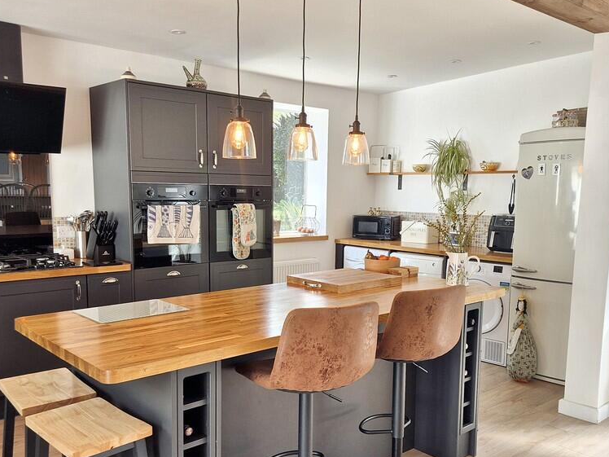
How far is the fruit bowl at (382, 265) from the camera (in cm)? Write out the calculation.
Endpoints: (364, 264), (400, 265)
Physical size ≈ 23.2 cm
Size in pixels = √((400 - 364)² + (265 - 264)²) = 36 px
Focal length ≈ 550 px
Distance = focal length × physical size / size in pixels = 550 × 23.2 / 36 = 354.4 cm
